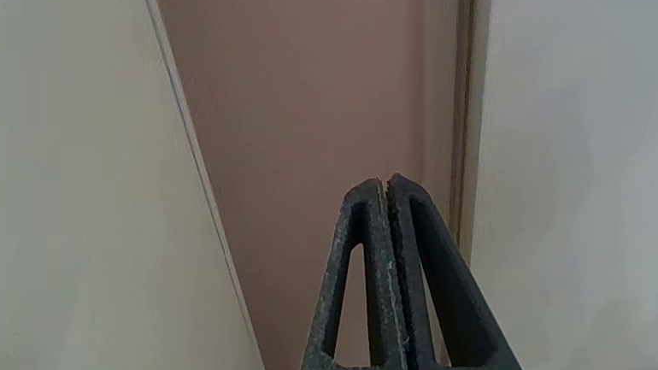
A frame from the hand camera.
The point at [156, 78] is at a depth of 47.3 cm.
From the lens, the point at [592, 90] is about 55.4 cm away.
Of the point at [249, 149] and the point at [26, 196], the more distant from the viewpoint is the point at [249, 149].
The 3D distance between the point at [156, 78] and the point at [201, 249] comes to 17.4 cm.
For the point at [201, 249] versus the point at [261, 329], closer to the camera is the point at [201, 249].
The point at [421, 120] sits 65.5 cm from the camera.
